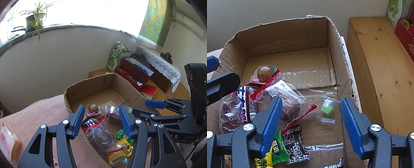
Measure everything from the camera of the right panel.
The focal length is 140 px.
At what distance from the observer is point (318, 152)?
0.158m

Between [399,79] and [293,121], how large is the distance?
465 millimetres

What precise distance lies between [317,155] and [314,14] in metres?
0.626

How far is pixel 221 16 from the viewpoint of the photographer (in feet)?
1.822

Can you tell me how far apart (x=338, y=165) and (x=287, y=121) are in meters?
0.080

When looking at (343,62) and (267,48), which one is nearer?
(343,62)

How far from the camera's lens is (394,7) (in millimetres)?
520

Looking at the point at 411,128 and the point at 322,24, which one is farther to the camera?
the point at 411,128

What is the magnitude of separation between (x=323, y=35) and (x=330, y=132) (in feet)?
0.475

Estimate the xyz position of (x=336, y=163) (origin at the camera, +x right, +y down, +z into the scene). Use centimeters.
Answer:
(3.0, 9.5, 14.6)

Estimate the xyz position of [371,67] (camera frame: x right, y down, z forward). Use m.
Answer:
(0.232, -0.059, 0.500)

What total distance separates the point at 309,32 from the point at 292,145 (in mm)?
164

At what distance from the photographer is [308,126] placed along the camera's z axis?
0.177m

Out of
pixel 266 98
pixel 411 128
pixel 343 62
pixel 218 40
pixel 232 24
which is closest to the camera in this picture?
pixel 343 62

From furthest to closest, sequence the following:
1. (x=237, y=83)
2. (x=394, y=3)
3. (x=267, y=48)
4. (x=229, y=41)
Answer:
(x=394, y=3)
(x=267, y=48)
(x=229, y=41)
(x=237, y=83)

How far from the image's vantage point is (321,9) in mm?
595

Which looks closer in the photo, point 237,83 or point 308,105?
point 237,83

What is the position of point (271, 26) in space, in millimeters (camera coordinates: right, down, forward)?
(-61, -87, 199)

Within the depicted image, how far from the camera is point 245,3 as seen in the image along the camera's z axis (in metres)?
0.522

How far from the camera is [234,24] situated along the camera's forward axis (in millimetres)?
618

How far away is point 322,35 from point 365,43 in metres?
0.422

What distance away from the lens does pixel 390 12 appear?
22.52 inches

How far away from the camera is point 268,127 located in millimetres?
83
